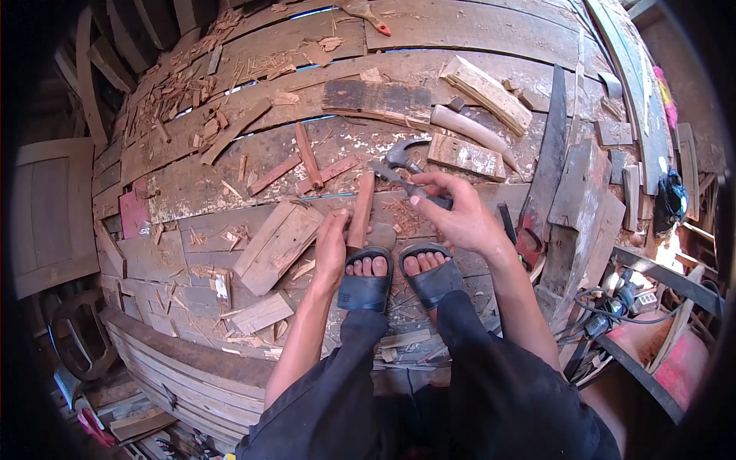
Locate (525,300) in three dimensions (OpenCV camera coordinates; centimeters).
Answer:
(20.2, 9.7, 25.6)

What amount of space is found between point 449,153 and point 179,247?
2.583ft

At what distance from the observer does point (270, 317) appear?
0.534 m

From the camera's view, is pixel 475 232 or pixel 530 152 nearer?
pixel 475 232

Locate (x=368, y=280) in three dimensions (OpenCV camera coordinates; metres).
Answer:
(-0.011, 0.109, 0.483)

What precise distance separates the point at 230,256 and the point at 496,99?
2.435ft

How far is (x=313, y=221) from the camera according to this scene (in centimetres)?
46.3

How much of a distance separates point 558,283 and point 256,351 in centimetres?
85.4

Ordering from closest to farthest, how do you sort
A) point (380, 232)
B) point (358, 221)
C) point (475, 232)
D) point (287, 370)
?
point (475, 232) < point (287, 370) < point (358, 221) < point (380, 232)

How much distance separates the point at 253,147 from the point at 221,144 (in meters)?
0.095

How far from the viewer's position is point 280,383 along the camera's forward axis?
0.300m

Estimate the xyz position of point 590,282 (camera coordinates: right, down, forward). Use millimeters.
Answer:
(633, 157, 452)

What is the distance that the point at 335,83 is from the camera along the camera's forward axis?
42.0 centimetres

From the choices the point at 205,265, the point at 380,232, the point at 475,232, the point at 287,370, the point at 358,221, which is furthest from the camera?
the point at 205,265

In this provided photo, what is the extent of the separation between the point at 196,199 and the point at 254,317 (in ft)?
1.189

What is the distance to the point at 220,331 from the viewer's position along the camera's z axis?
588 millimetres

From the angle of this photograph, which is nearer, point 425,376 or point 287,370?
point 287,370

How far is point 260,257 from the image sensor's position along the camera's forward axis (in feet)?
1.559

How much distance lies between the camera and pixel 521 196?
18.37 inches

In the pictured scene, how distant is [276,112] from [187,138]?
31.2cm

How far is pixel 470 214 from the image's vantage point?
27.3 cm

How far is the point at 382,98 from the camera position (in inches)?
16.45

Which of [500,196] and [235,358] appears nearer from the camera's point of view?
[500,196]
